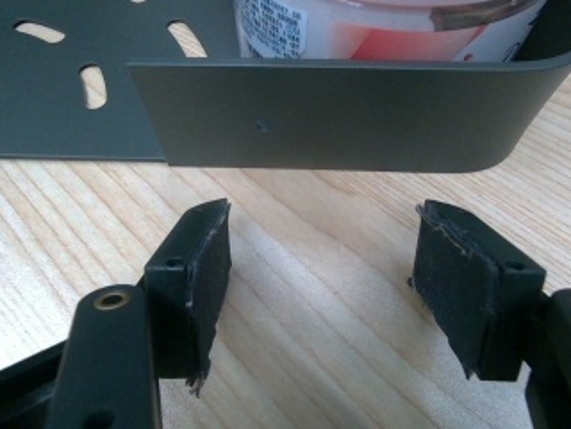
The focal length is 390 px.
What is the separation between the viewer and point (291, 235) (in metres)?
0.115

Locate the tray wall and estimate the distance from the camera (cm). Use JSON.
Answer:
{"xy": [336, 115], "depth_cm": 10.5}

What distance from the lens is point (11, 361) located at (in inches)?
3.84

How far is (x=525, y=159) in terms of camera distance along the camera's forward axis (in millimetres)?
129

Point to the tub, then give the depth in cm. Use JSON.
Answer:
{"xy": [372, 27], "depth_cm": 8.8}

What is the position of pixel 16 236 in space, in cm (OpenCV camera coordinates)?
(-8.0, 0.7, 11.5)

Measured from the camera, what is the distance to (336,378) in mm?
96

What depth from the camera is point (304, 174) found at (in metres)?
0.126

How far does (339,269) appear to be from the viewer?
110 millimetres

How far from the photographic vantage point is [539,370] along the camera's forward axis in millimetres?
61

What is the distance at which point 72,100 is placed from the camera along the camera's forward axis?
0.141 metres

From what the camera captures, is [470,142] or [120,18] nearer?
[470,142]

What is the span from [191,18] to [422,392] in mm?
163

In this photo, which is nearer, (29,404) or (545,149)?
(29,404)

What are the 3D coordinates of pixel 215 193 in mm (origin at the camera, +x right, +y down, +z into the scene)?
(-22, -6, 122)

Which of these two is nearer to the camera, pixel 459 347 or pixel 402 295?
pixel 459 347

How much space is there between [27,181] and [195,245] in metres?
0.087

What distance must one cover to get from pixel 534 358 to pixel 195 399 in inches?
2.85

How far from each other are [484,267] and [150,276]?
5.6 cm
